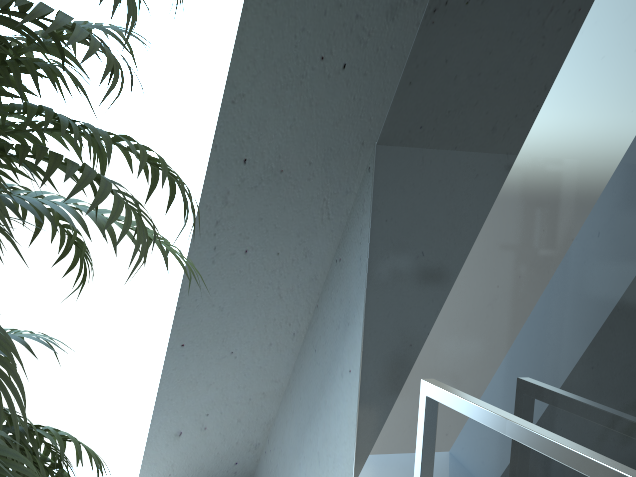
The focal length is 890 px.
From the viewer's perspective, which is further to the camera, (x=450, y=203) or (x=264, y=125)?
(x=264, y=125)

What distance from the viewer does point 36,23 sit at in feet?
3.62

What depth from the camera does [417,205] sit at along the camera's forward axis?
2.15 metres

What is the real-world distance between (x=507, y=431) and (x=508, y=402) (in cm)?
23

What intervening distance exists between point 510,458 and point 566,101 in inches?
26.9

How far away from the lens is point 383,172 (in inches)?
91.7

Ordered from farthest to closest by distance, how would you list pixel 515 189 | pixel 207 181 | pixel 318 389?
pixel 318 389
pixel 207 181
pixel 515 189

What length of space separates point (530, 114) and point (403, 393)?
780 mm

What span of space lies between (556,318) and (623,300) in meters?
0.18

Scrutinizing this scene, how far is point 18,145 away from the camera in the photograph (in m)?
1.16

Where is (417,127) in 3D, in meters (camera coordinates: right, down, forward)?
(0.24, -0.26, 2.16)

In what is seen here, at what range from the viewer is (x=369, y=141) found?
2.38m

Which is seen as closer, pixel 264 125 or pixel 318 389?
pixel 264 125

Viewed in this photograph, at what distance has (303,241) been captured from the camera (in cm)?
255

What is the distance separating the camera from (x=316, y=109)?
2266 mm

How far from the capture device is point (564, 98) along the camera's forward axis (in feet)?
5.36

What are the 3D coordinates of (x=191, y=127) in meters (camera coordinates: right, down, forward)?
(-0.35, -0.31, 2.48)

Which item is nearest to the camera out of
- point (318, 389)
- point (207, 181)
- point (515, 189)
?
point (515, 189)

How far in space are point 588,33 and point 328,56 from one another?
2.44 feet

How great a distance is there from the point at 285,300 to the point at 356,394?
1.35ft

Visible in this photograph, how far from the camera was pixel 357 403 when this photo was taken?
2.42 meters

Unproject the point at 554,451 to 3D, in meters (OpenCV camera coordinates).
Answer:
(0.37, 0.33, 1.40)

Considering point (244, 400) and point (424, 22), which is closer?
point (424, 22)
